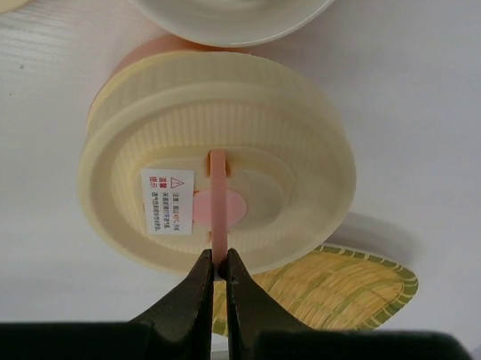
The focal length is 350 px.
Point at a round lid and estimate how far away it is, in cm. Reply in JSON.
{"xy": [158, 120], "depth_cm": 12.3}
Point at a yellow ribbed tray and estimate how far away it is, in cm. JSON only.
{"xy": [335, 288], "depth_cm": 35.8}
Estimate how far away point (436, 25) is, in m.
0.195
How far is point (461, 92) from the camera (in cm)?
22.4
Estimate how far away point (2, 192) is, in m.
0.261
